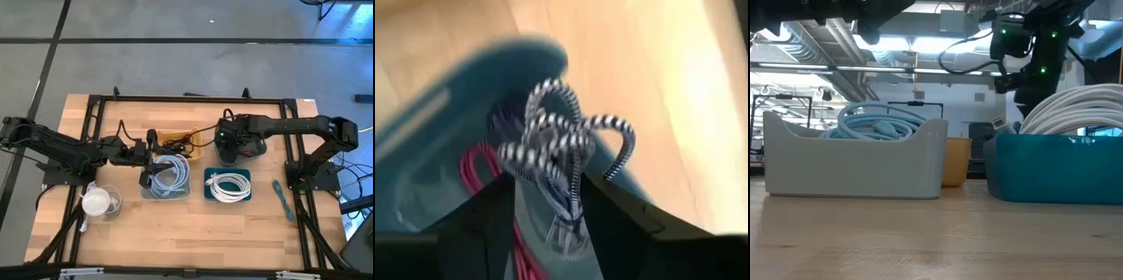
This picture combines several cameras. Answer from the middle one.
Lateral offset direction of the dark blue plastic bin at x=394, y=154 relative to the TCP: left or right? For the dark blue plastic bin at x=394, y=154, it's left.
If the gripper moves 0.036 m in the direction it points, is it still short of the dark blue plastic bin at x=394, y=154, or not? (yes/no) Yes.
